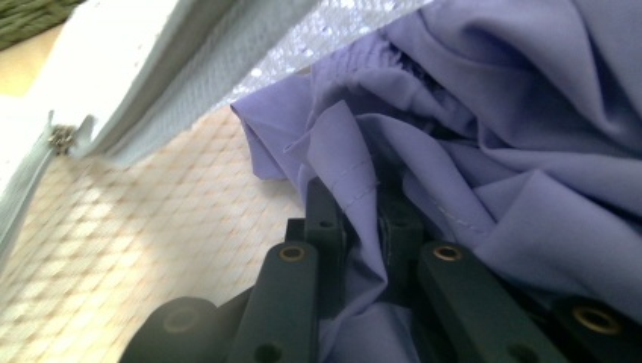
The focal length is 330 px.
How far back from the lens is pixel (314, 236) in cm? Format: JSON

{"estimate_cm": 7.4}

distance pixel (314, 236) and pixel (15, 20)
[cm] Format: JSON

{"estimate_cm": 21.4}

i need the depth for pixel (21, 185)
[cm] Format: JSON

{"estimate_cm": 13.4}

Tell which is farther away: pixel (38, 64) or pixel (18, 247). Format: JSON

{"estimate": "pixel (38, 64)"}

What is the Euclidean distance between pixel (37, 130) and pixel (21, 185) in cm? Format: JSON

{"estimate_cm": 2.8}

Pixel (15, 20) is how far from the camera in cm? Format: JSON

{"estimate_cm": 17.5}

What distance separates pixel (18, 247) from pixel (28, 31) in cm? Format: JSON

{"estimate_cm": 12.7}

Given 9.1 centimeters, is pixel (28, 31) nearer the camera than that? Format: JSON

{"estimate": false}

